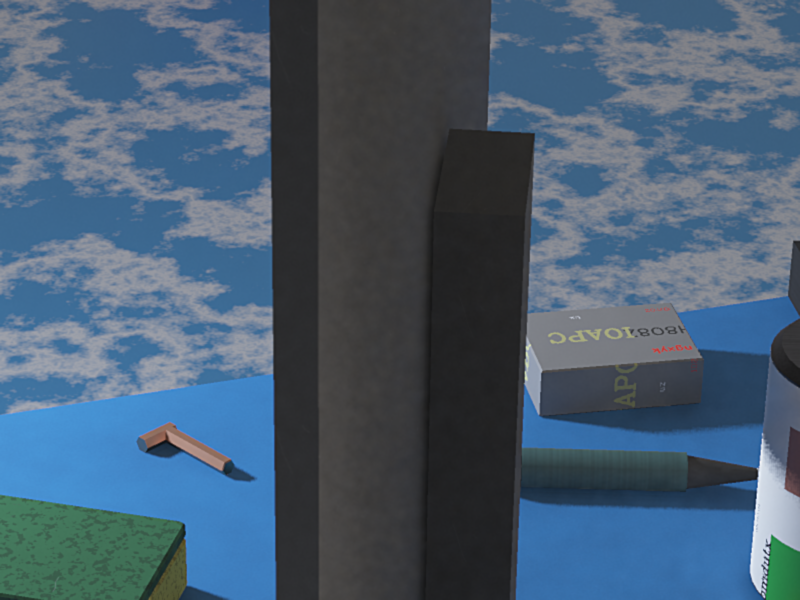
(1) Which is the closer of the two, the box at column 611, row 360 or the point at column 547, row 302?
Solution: The box at column 611, row 360 is in front.
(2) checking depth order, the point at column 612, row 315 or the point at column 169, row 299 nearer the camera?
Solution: the point at column 612, row 315
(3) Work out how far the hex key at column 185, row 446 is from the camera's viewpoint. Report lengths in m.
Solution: The hex key at column 185, row 446 sits about 1.13 metres away.
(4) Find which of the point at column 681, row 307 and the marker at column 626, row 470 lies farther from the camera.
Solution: The farther one is the point at column 681, row 307.
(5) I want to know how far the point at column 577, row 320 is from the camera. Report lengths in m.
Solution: I'd estimate 1.20 metres.
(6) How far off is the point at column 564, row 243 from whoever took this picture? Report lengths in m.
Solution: Looks like 2.71 metres.
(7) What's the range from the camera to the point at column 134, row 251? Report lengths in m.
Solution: It's about 2.68 metres away.
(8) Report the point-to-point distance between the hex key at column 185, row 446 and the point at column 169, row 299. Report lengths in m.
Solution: About 1.47 metres, straight-line.
